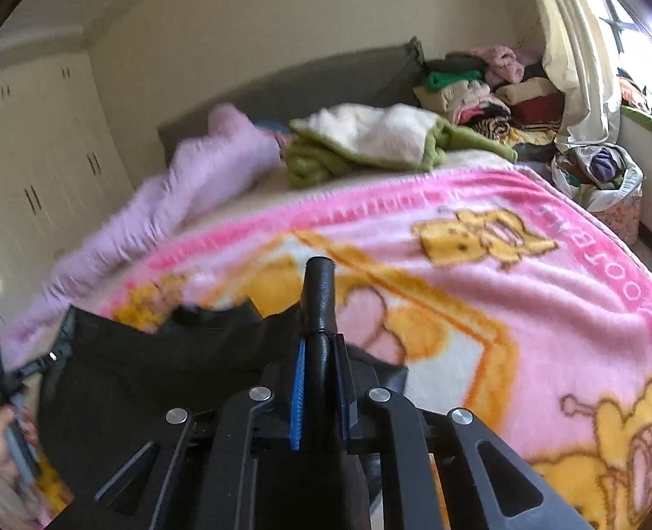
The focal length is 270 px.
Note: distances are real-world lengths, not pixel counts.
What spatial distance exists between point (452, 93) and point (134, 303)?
1.601 metres

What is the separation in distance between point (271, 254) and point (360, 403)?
0.392 metres

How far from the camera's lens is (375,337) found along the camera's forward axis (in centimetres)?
25.5

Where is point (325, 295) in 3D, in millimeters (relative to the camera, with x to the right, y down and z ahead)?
(0, 15, 135)

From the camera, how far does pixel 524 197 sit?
398mm

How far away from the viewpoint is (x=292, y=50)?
155.7 cm

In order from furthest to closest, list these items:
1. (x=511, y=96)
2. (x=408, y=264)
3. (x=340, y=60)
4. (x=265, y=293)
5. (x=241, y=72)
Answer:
1. (x=241, y=72)
2. (x=340, y=60)
3. (x=511, y=96)
4. (x=265, y=293)
5. (x=408, y=264)

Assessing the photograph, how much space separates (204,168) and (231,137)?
0.655ft

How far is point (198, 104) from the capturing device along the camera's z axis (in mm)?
1818

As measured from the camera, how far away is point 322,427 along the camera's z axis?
9.0 centimetres

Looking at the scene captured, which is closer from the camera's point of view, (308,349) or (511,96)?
(308,349)

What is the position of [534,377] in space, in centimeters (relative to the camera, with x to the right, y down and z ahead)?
(17.1, 8.9, 15.6)

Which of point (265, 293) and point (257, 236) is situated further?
point (257, 236)

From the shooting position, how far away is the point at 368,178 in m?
0.703

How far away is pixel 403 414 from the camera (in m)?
0.067

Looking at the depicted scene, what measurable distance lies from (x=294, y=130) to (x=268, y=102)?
1.155m

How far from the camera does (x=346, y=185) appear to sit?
27.53 inches
